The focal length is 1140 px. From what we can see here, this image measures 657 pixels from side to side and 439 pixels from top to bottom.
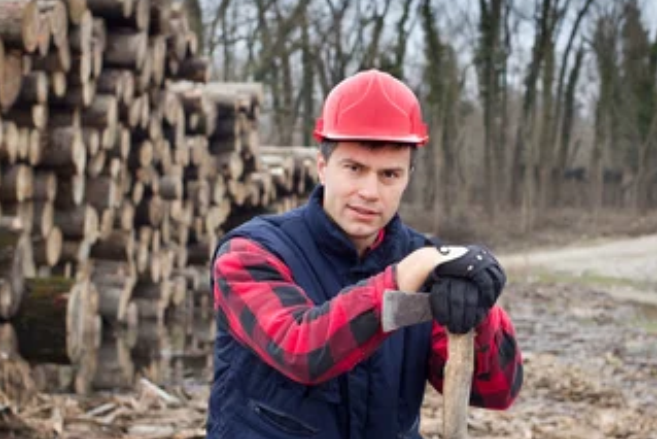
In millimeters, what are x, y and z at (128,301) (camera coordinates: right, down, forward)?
(-1999, 823, 11472)

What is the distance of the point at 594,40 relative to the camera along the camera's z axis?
1505 inches

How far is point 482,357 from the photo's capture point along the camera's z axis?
290 centimetres

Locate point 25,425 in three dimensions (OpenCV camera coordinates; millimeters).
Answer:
(-1817, 1235, 6917)

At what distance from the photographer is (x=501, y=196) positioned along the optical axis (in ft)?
125

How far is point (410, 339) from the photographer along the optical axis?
2.91 m

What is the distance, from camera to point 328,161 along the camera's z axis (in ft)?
9.62

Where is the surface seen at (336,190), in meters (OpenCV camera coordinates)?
(0.02, -0.07, 2.87)

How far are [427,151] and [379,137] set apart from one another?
3578 cm

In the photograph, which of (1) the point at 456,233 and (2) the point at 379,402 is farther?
(1) the point at 456,233

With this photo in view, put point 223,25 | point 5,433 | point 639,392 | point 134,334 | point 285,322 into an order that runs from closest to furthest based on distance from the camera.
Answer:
point 285,322
point 5,433
point 639,392
point 134,334
point 223,25

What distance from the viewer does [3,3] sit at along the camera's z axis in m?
8.34

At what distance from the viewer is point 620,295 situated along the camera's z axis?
1743cm

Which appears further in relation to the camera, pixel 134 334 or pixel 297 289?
pixel 134 334

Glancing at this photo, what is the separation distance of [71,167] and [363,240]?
719 cm

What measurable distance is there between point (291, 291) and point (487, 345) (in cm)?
53

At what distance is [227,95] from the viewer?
14.3 m

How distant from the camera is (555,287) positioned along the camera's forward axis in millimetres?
18220

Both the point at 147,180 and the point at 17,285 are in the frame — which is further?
the point at 147,180

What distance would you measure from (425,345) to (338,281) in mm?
277

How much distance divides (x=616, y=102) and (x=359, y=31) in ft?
38.2

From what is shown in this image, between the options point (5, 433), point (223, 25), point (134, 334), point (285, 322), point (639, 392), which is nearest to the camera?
point (285, 322)

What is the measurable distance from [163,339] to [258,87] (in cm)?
503
